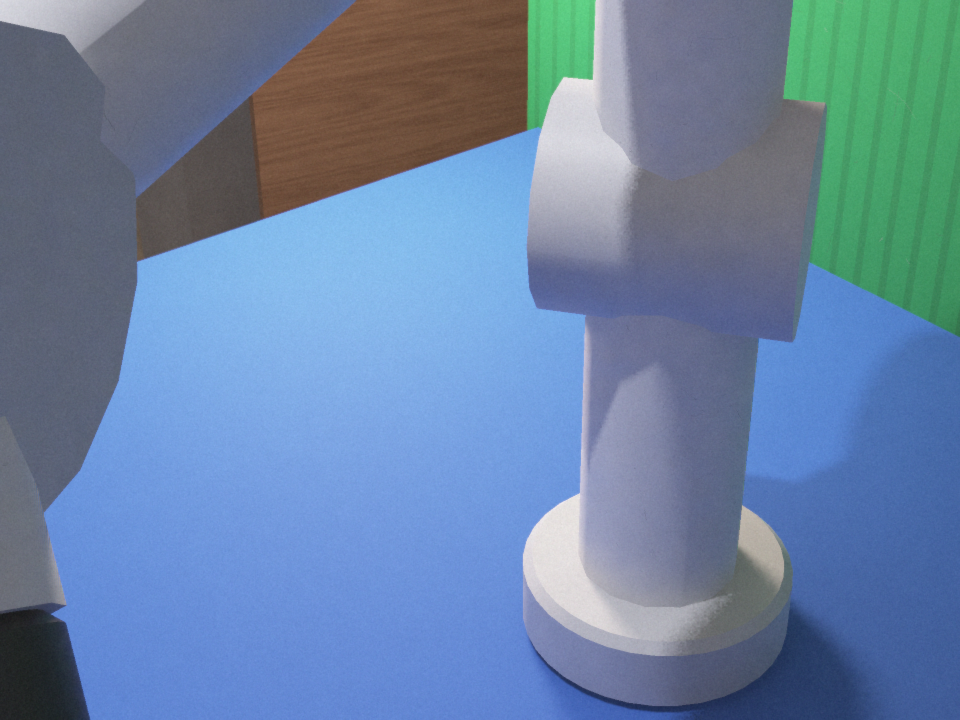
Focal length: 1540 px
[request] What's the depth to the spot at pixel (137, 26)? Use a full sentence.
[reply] The camera sees the spot at pixel (137, 26) at a depth of 273 millimetres.
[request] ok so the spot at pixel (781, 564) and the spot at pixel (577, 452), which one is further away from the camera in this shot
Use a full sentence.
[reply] Between the spot at pixel (781, 564) and the spot at pixel (577, 452), the one lying at greater depth is the spot at pixel (577, 452).
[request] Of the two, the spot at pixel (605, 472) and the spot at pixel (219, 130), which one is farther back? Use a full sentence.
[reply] When the spot at pixel (605, 472) and the spot at pixel (219, 130) are compared by camera distance, the farther is the spot at pixel (219, 130).
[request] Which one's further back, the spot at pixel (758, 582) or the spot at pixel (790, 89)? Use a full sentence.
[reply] Given the spot at pixel (758, 582) and the spot at pixel (790, 89), the farther one from the lens is the spot at pixel (790, 89).
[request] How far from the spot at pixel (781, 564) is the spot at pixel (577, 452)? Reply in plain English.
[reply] Straight-line distance, the spot at pixel (577, 452) to the spot at pixel (781, 564): 154 millimetres.
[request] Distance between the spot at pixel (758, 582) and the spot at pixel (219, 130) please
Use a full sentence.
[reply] Taking depth into account, the spot at pixel (758, 582) and the spot at pixel (219, 130) are 1962 millimetres apart.
